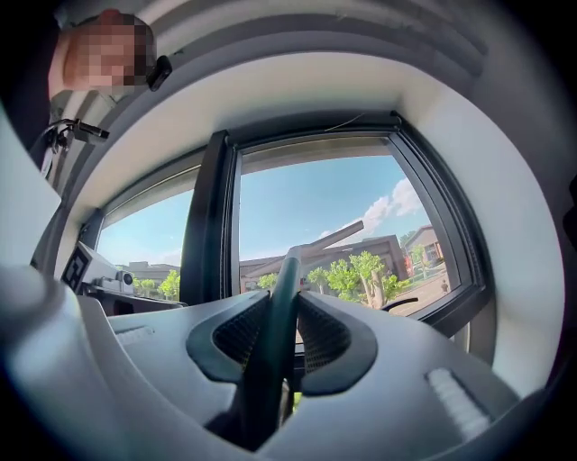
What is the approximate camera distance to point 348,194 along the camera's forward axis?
20.57 inches

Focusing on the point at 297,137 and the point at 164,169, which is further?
the point at 164,169

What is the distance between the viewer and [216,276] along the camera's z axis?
297 millimetres

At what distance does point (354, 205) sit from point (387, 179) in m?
0.23

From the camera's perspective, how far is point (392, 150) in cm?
52.8

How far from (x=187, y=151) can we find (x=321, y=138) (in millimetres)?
675

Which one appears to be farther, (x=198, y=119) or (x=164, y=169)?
(x=164, y=169)

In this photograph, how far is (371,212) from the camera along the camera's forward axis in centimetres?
48.7

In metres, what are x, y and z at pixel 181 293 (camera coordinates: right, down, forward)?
(-0.254, 0.161, 0.261)

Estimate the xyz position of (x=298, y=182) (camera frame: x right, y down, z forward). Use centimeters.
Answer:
(5.0, -19.2, 56.2)

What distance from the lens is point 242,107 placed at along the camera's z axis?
0.44 meters

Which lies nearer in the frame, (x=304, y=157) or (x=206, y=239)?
(x=206, y=239)

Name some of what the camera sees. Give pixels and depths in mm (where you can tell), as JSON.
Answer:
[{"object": "handle", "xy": [273, 315], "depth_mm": 88}, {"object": "blade", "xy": [327, 238]}]

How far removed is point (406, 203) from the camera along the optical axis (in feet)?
1.54

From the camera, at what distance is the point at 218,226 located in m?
0.35

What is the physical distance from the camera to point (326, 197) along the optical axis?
1.734ft

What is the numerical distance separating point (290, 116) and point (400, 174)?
579 millimetres

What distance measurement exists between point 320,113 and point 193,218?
0.66 meters
